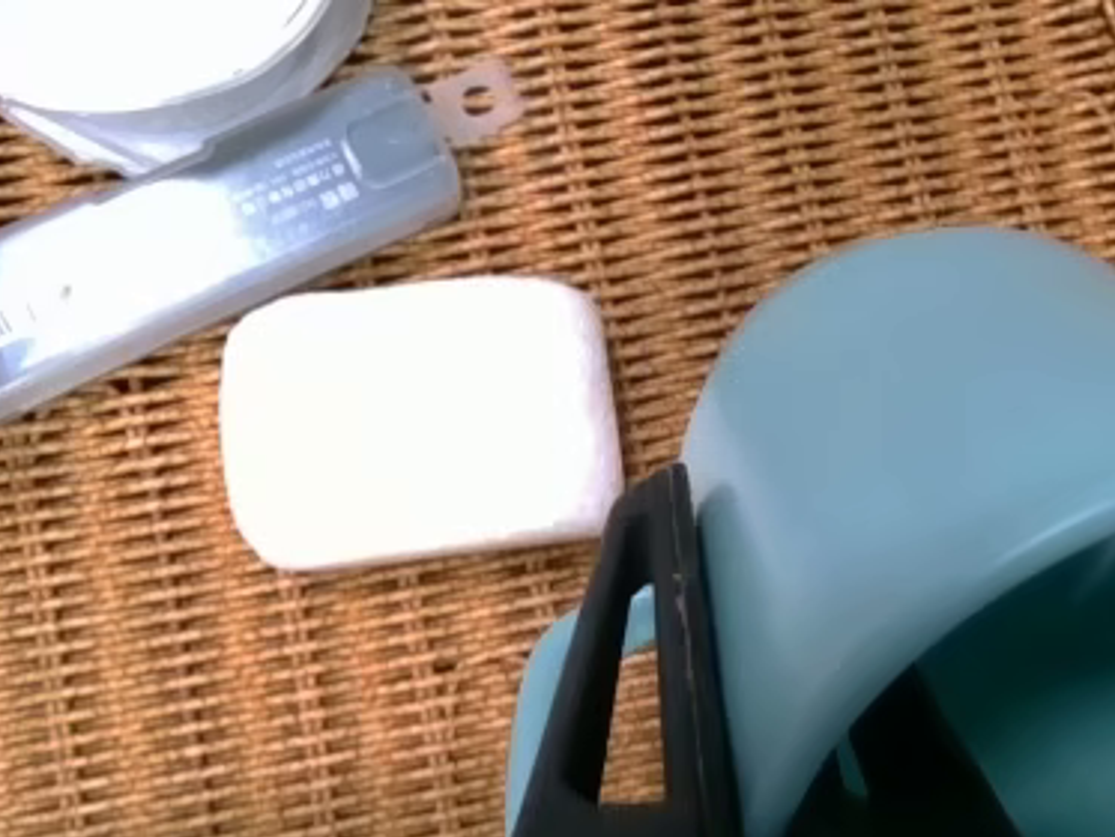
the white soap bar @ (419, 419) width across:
5.9 centimeters
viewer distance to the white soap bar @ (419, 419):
20.6 centimeters
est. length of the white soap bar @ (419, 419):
8.3 centimeters
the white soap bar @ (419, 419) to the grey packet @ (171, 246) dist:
7.2 centimeters
